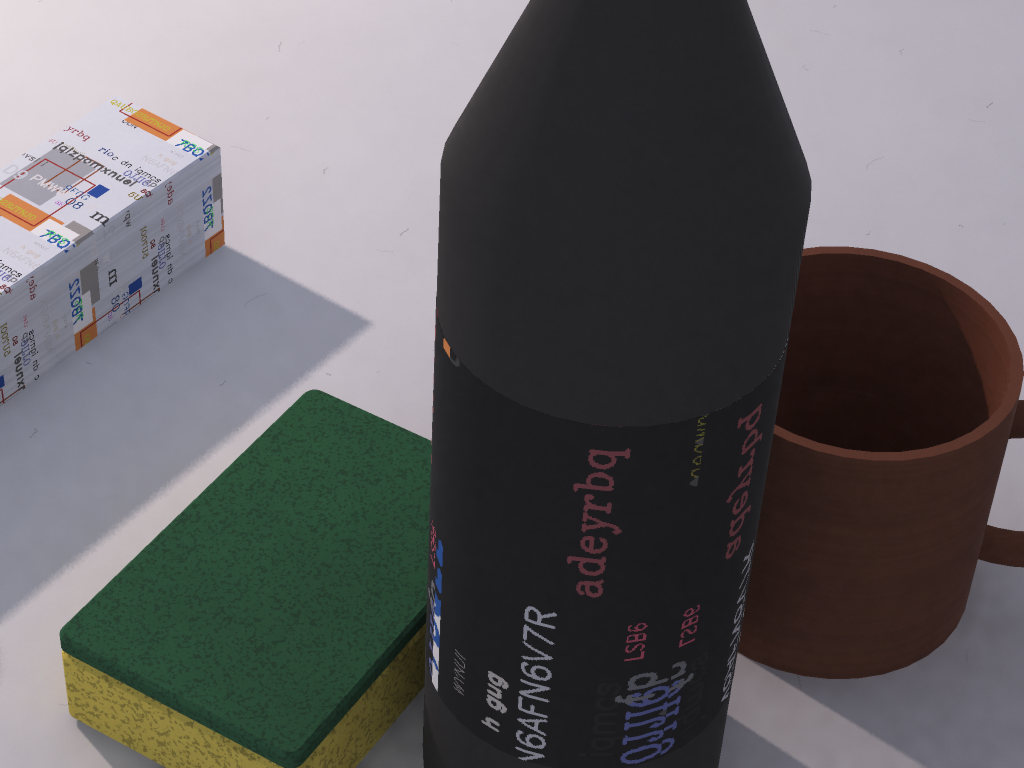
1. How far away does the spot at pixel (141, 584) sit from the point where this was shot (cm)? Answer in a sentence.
From the viewpoint of this photo, the spot at pixel (141, 584) is 59.9cm away.
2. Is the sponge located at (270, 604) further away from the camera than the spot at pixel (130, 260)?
no
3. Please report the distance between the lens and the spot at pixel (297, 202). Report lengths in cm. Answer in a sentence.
The distance from the camera to the spot at pixel (297, 202) is 77.2cm.
